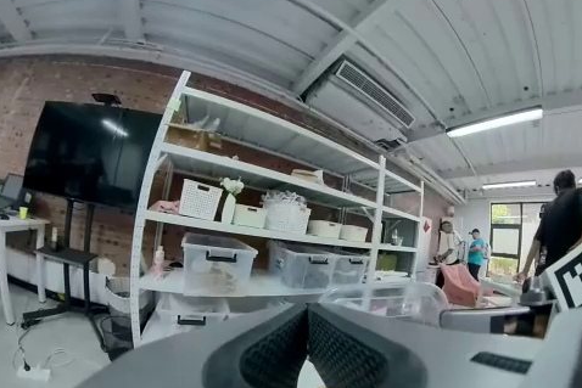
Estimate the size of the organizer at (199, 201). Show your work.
True size ≈ 21.3 cm
Edges: (195, 217), (203, 183)
Size in the image = sqrt((203 - 195)^2 + (217 - 183)^2) = 35 px
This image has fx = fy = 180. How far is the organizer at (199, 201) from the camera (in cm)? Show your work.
Distance = focal length * true size / size in the image = 180 * 21.3 / 35 = 109.5 cm
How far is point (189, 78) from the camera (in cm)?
148.7
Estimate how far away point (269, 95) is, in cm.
190.0
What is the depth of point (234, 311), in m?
1.211
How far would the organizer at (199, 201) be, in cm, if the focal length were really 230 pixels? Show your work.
Distance = focal length * true size / size in the image = 230 * 21.3 / 35 = 140.0 cm
